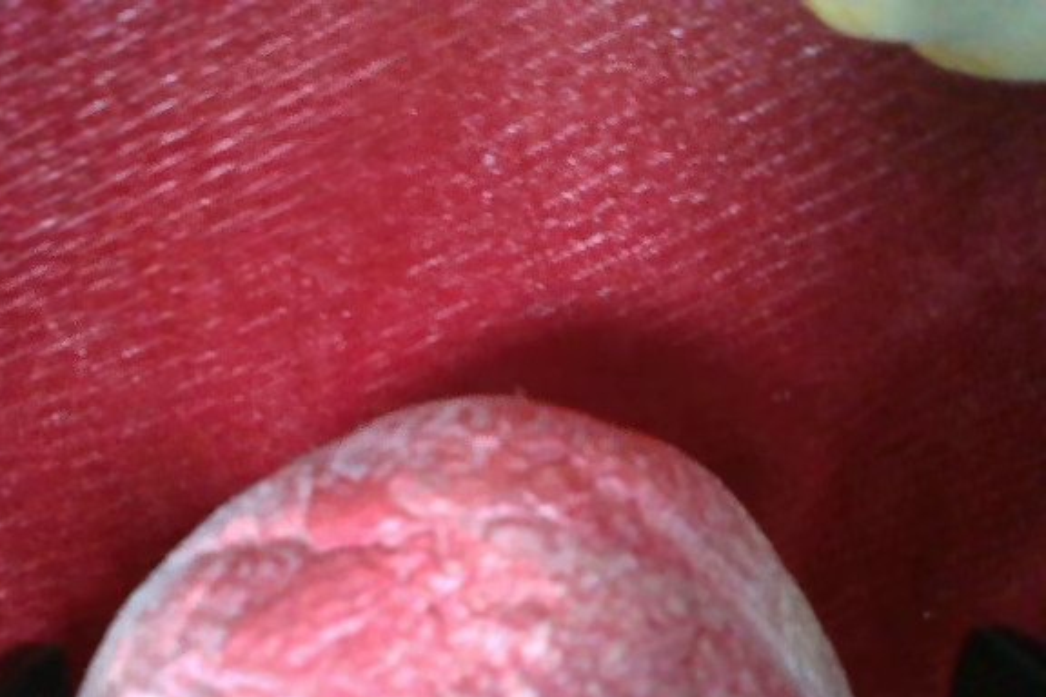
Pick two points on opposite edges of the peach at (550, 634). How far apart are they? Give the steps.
Physical size ≈ 6.1 cm
Edges: (108, 634), (823, 634)
Size in pixels = 823 - 108 = 715 px
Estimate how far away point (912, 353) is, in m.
0.12
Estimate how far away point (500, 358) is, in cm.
12.2
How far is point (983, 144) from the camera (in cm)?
11.7
